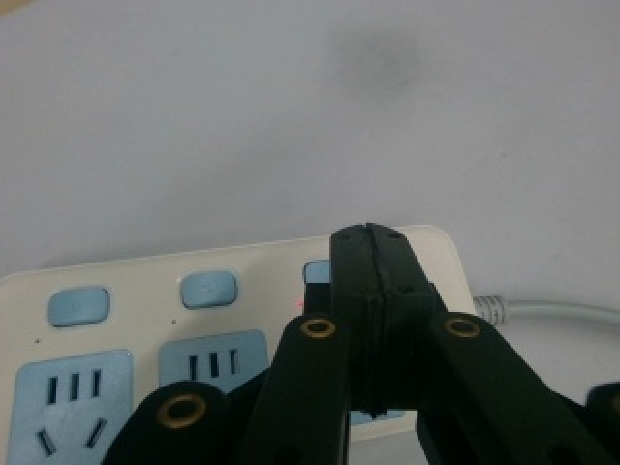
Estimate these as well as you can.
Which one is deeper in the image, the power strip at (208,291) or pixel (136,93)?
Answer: pixel (136,93)
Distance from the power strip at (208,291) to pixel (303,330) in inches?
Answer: 3.2 inches
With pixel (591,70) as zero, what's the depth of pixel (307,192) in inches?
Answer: -1.7 inches
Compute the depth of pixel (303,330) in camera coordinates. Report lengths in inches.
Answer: 2.8 inches
